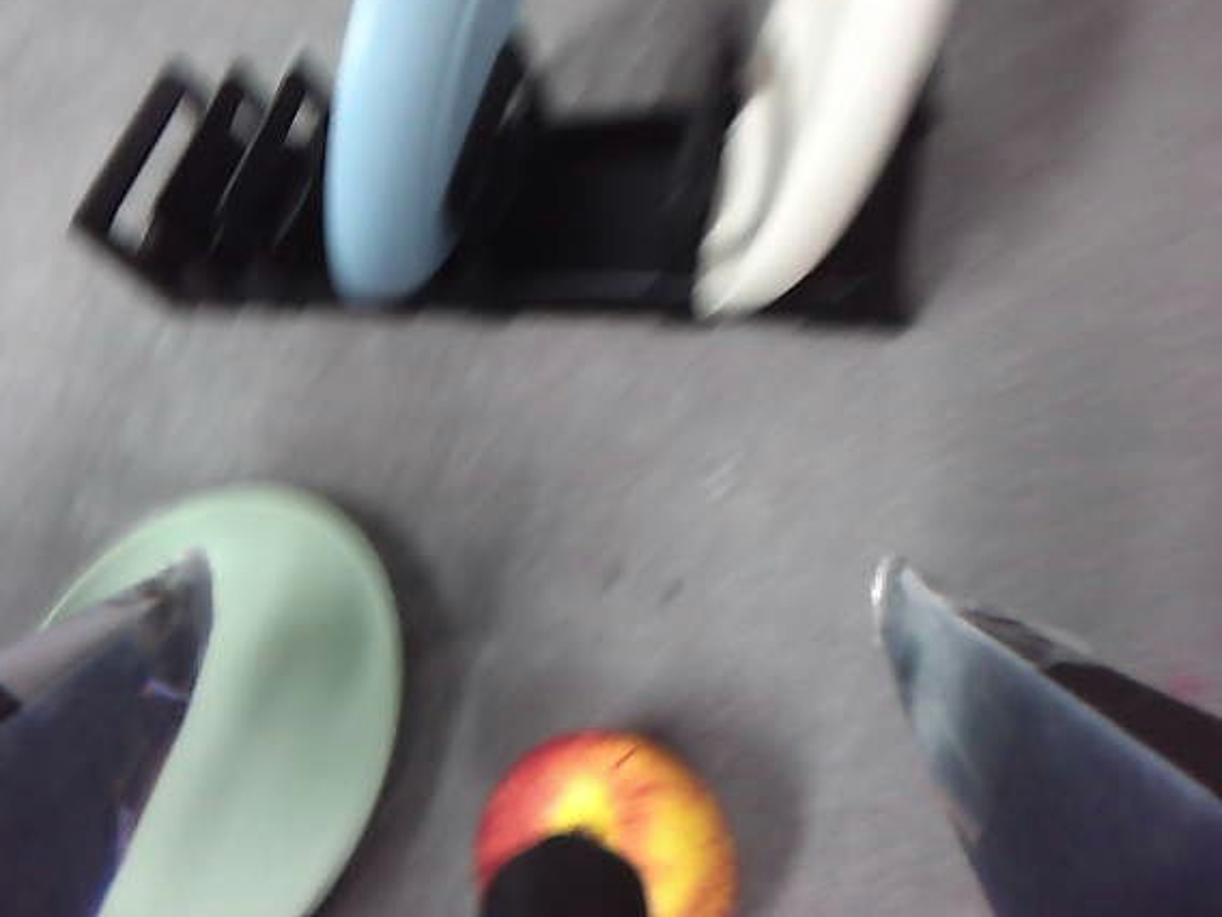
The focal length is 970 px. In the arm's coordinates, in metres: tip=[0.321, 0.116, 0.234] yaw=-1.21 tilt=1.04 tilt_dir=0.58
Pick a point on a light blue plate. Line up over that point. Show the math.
Light blue plate: at (435, 7)
Spot straight below the gripper: (782, 881)
Error right in the picture ≈ -0.058 m
Error up in the picture ≈ 0.240 m
Picture right, in the arm's axes = (cos(yaw), sin(yaw)) = (cos(-1.21), sin(-1.21)) = (0.353, -0.936)
Picture up, in the arm's axes = (-sin(yaw), cos(yaw)) = (0.936, 0.353)
Move = error right × picture right + error up × picture up = -0.058 × (0.353, -0.936) + 0.240 × (0.936, 0.353) = (0.204, 0.139) m
Target = tip + move = (0.321, 0.116) + (0.204, 0.139) = (0.525, 0.255) m
Length of the move = √(0.204² + 0.139²) = 0.247 m
Already lined up (within 0.02 m)? 0.247 ≥ 0.02, so no
